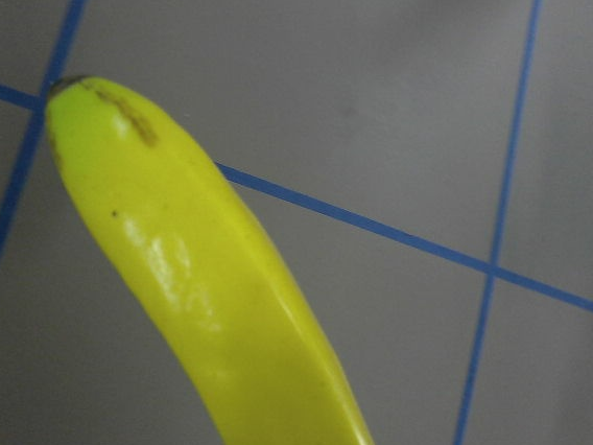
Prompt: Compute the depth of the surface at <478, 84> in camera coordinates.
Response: approx. 485 mm

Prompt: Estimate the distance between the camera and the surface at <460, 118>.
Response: approx. 474 mm

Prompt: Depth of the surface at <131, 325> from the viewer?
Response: approx. 351 mm

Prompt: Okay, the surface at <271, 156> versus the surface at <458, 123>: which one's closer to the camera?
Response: the surface at <271, 156>

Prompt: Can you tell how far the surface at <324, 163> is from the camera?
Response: approx. 417 mm

